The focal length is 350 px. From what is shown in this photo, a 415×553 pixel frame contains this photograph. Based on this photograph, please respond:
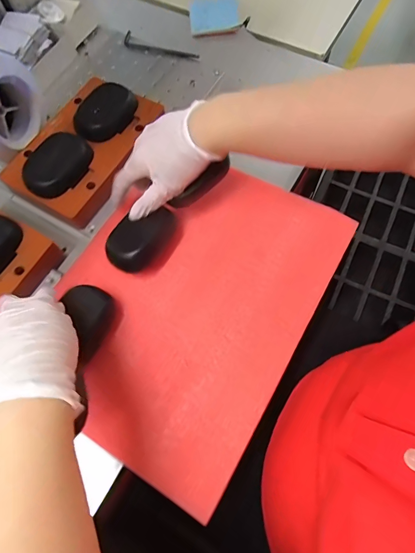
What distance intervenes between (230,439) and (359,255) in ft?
1.697

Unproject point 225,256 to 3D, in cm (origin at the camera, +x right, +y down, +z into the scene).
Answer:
(2.1, -2.3, 40.6)

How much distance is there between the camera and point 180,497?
311 mm

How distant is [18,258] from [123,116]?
0.711 feet

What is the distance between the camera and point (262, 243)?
408 millimetres

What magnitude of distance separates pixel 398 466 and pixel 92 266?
34.3cm

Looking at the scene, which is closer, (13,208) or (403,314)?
(13,208)

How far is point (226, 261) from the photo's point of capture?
404mm

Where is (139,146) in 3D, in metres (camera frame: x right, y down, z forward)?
(-0.068, -0.129, 0.351)

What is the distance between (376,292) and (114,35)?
2.091 ft

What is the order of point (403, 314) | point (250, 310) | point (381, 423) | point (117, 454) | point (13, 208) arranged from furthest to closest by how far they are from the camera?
point (403, 314), point (13, 208), point (250, 310), point (117, 454), point (381, 423)

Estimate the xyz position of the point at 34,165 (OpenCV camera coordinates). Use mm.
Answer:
(-201, -129, 411)

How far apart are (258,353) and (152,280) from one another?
0.141 meters

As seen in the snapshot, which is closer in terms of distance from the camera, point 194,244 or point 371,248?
point 194,244

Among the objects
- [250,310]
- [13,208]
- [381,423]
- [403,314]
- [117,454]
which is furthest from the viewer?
[403,314]

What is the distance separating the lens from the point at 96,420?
34.5 centimetres

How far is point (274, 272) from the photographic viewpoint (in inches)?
15.50

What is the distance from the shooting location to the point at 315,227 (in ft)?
1.337

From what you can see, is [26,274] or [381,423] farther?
[26,274]

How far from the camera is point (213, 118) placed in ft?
1.052

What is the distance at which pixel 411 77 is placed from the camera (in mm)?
278

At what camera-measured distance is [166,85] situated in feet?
1.691
